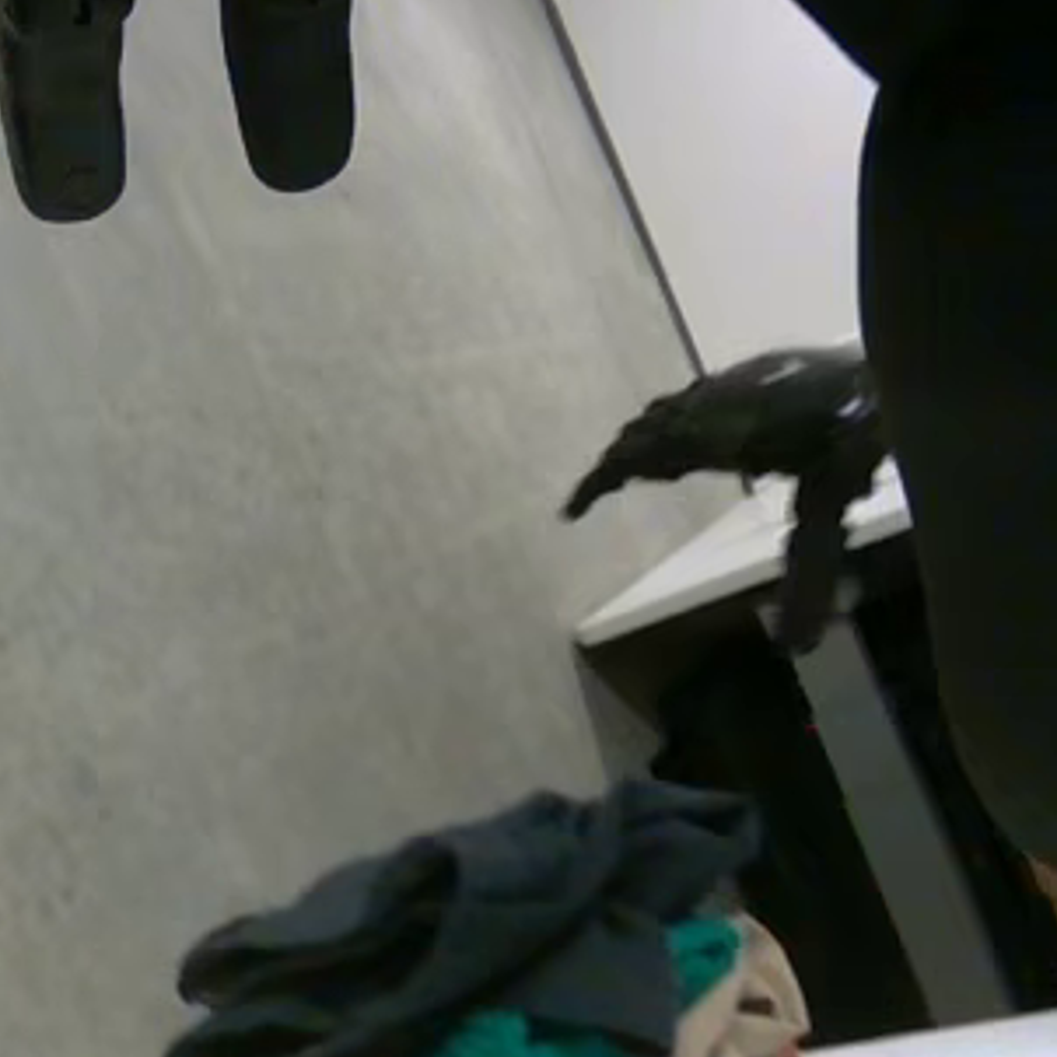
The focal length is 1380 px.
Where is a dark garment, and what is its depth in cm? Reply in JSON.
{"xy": [526, 911], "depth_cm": 51.7}
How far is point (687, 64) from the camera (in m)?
2.380
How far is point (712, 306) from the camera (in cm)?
250.7
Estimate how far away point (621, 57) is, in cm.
243.3
